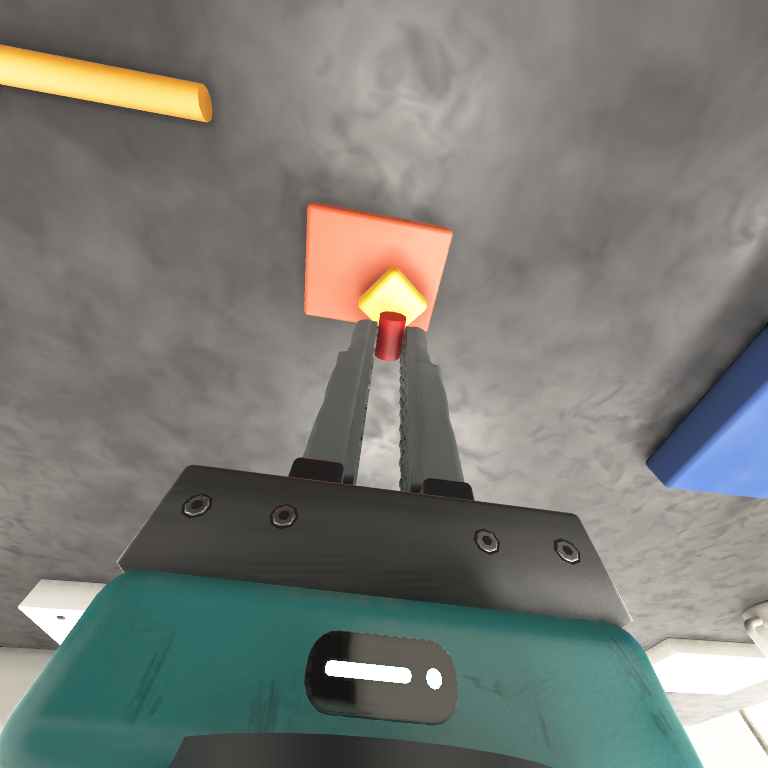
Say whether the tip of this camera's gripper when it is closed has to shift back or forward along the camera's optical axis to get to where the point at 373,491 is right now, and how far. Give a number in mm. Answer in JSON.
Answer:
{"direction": "back", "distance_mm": 104}

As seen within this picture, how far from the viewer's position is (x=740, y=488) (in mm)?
304

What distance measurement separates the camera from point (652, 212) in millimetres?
205

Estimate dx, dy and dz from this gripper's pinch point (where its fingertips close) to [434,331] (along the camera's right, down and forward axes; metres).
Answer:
(0.038, -0.018, 0.086)

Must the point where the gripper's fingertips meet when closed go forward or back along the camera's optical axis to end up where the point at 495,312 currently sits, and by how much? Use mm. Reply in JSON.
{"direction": "forward", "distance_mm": 77}

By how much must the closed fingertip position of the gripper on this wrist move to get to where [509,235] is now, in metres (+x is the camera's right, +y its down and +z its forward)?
(0.082, -0.077, 0.047)

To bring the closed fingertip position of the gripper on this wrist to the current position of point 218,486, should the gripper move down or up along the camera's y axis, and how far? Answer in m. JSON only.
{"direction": "down", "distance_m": 0.044}

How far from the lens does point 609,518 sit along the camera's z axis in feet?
1.280

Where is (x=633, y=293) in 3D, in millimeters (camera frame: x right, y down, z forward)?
(187, -68, 235)

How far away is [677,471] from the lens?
11.70 inches

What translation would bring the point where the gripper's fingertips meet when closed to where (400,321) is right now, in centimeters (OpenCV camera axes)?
(0.5, -0.6, -1.3)

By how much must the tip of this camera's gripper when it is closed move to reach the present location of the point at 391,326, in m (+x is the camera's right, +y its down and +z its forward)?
(0.001, -0.004, -0.013)

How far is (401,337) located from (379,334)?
11 millimetres

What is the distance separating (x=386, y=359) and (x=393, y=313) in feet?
0.078

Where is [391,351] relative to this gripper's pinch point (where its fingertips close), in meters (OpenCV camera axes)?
(0.001, 0.008, -0.005)

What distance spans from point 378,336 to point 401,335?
12 millimetres

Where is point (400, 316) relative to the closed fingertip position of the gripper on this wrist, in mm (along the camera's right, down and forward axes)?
(5, -10, -7)

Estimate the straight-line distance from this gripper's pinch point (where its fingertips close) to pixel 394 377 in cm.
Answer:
11.2

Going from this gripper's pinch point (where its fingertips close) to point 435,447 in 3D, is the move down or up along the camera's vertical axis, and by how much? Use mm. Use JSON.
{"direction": "down", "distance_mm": 43}

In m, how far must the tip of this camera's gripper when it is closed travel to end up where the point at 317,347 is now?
0.111
